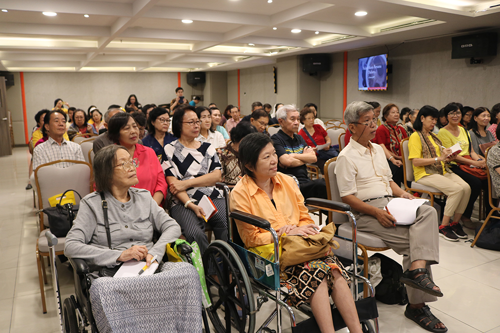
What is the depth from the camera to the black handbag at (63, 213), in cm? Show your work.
Edges: (48, 223), (81, 198)
Actual size across the view: about 27.9 cm
Apparent size = sqrt((81 - 48)^2 + (223 - 198)^2) = 41 px
Focal length: about 380 px
Distance = focal length * actual size / apparent size = 380 * 27.9 / 41 = 258.6 cm
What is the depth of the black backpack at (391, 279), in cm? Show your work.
Edges: (384, 255), (389, 304)
Actual size across the view: about 34.1 cm
Apparent size = sqrt((389 - 384)^2 + (304 - 255)^2) = 49 px
Distance = focal length * actual size / apparent size = 380 * 34.1 / 49 = 264.4 cm
